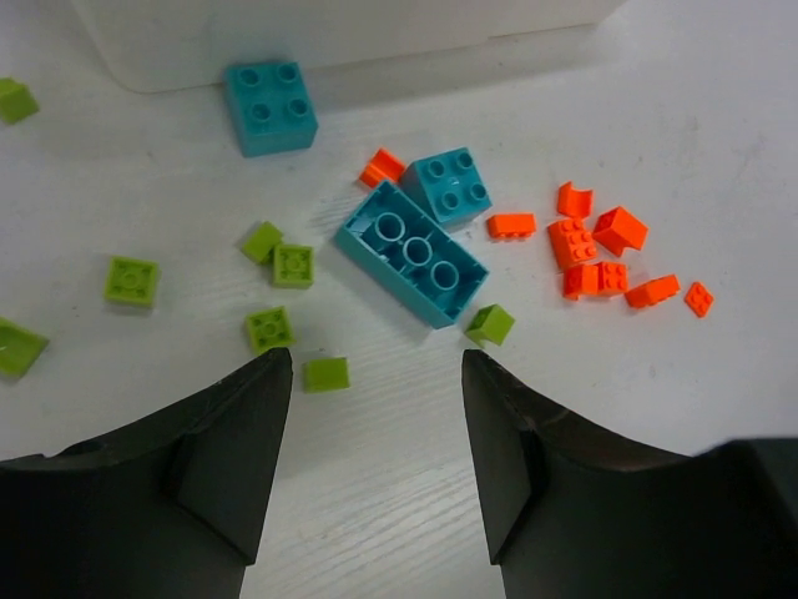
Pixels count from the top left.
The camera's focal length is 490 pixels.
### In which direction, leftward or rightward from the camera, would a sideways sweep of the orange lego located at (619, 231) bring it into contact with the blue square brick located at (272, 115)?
leftward

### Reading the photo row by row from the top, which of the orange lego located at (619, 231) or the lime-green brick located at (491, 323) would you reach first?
the orange lego

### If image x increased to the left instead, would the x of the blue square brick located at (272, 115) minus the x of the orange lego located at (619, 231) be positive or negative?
positive

